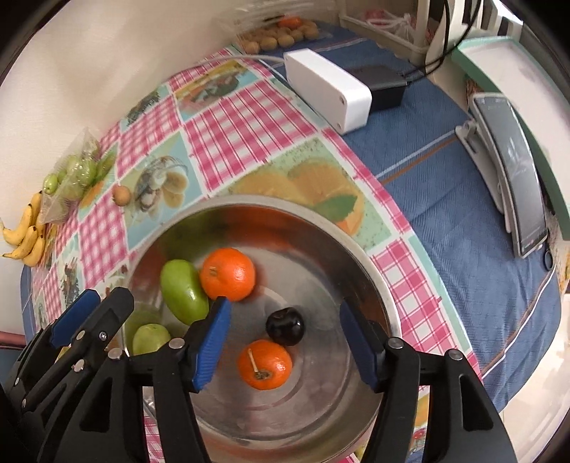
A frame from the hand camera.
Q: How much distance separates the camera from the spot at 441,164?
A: The depth is 0.161 m.
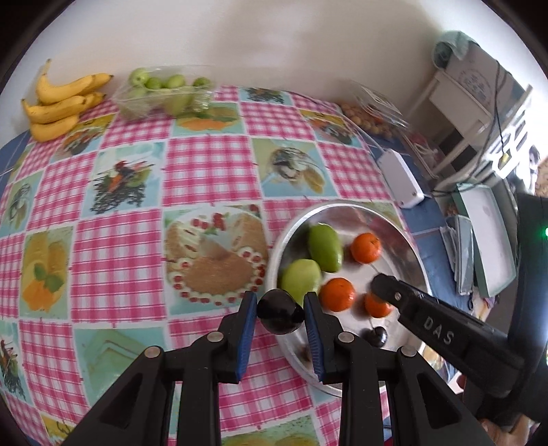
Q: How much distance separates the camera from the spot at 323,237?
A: The depth is 0.222 m.
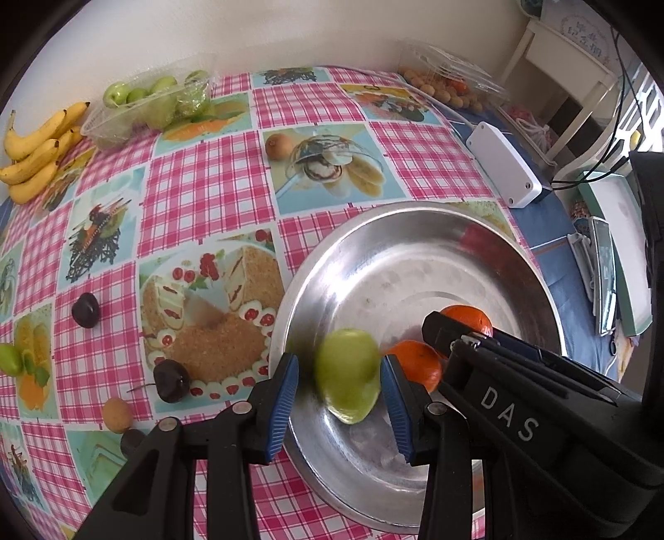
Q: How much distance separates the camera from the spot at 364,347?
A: The depth is 0.117 m.
